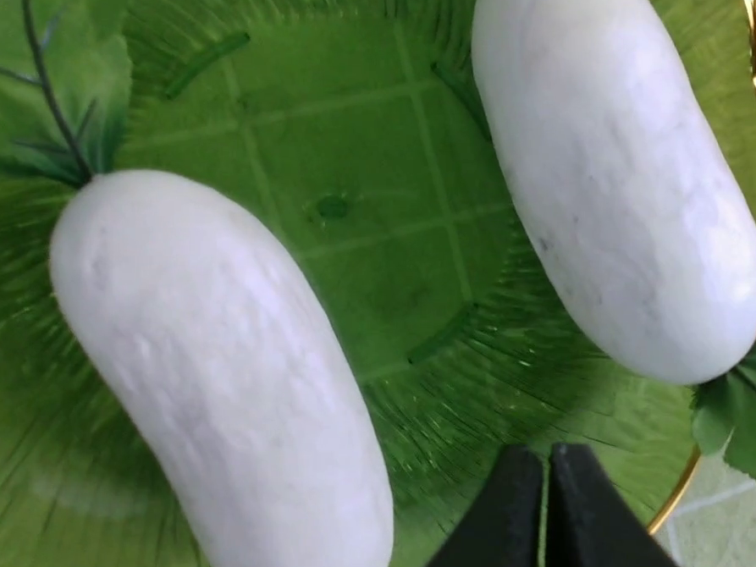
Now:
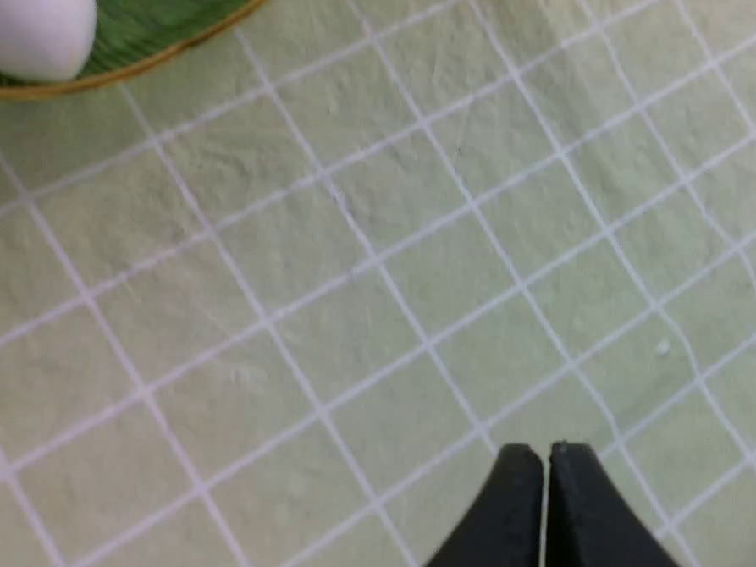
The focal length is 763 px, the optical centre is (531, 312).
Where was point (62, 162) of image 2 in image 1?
out of view
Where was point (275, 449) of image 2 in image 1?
out of view
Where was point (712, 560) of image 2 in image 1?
out of view
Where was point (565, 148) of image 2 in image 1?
out of view
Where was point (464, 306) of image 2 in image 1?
out of view
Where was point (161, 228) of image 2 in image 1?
out of view
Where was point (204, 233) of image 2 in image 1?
out of view
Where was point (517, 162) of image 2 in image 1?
out of view
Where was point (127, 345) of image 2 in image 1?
out of view
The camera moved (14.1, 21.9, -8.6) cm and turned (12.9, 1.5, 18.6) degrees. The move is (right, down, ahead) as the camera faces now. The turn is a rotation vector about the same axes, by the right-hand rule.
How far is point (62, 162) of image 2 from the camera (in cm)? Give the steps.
Same point in image 1: out of view, so can't triangulate
Estimated depth ≈ 28.7 cm
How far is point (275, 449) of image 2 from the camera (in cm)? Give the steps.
Same point in image 1: out of view, so can't triangulate
Estimated depth ≈ 29.0 cm
